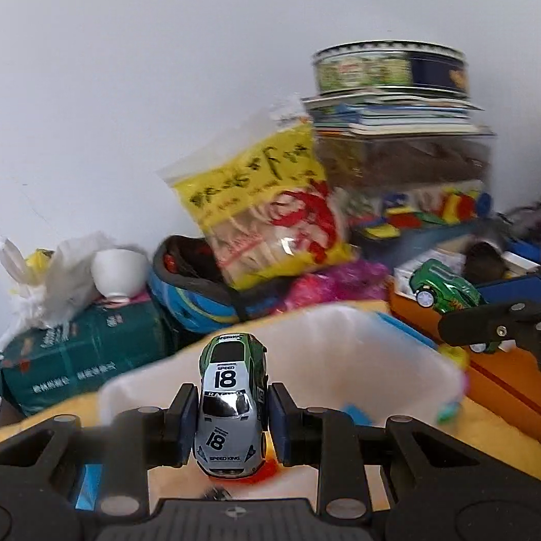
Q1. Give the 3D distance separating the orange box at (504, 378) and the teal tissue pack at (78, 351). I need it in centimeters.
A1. 55.6 centimeters

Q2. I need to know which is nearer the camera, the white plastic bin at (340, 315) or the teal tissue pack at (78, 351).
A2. the white plastic bin

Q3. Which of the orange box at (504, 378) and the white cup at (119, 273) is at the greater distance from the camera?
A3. the white cup

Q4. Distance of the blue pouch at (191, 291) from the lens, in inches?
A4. 21.5 inches

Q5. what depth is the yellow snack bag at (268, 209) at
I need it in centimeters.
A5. 57.2 centimeters

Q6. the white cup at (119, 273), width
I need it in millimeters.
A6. 91 millimeters

